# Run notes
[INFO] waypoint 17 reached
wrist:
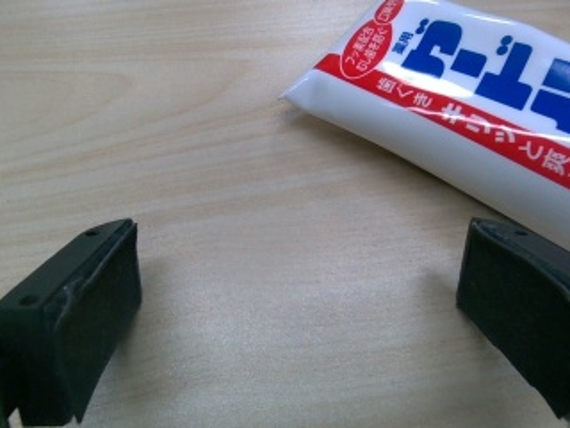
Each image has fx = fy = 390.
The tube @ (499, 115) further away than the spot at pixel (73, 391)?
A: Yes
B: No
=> A
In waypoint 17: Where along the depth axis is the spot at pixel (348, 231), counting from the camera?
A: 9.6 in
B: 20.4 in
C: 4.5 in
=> C
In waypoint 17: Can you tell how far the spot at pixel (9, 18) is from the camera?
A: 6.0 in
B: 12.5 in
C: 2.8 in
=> A
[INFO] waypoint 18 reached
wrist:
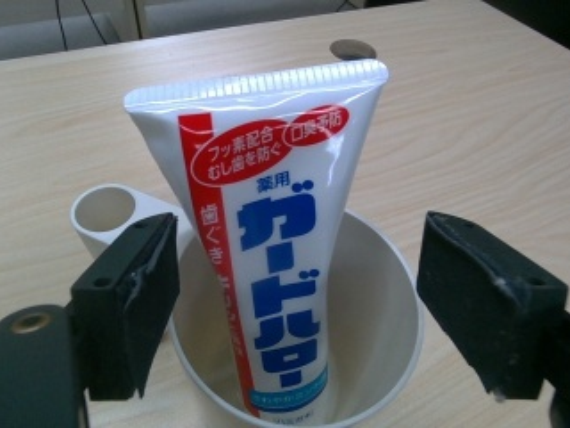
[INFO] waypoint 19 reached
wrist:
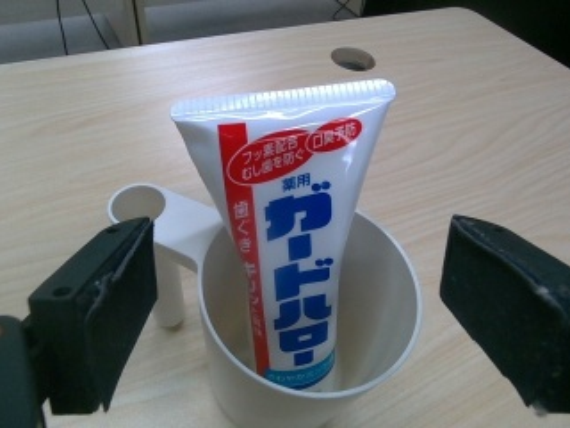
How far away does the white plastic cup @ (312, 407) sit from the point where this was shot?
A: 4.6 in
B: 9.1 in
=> A
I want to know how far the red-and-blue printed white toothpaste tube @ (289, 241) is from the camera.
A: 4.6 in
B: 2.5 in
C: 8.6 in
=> A
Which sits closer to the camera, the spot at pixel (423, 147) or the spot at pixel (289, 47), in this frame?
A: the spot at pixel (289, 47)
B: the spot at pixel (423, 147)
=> B
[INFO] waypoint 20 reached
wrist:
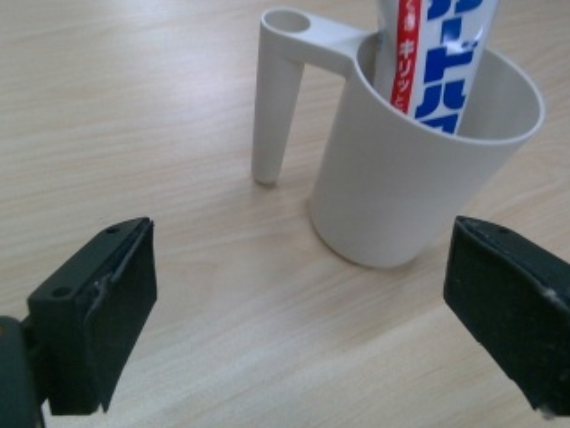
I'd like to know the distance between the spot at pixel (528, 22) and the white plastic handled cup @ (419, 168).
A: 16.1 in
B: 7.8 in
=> A
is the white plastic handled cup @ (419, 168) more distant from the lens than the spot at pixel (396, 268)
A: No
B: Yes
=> A
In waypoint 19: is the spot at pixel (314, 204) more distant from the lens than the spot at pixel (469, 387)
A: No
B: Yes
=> A
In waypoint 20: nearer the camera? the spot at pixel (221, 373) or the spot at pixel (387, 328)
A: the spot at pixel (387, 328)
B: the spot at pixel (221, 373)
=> B
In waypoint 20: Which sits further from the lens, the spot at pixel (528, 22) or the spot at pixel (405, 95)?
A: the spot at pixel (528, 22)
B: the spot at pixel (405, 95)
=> A
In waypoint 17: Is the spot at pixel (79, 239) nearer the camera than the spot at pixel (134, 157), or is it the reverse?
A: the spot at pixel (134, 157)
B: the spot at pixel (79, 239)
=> B
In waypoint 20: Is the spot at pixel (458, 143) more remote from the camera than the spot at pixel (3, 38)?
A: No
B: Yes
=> A
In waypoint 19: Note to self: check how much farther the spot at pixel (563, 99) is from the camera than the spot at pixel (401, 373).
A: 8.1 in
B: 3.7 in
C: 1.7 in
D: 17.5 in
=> A
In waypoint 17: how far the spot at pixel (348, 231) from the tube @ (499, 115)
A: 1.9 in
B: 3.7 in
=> A
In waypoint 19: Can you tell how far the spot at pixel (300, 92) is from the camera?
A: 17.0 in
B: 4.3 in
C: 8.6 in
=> B
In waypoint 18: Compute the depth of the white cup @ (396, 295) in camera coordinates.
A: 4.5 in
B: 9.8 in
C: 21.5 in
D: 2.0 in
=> A
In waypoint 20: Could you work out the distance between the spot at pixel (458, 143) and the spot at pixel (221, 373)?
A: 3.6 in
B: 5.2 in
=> B
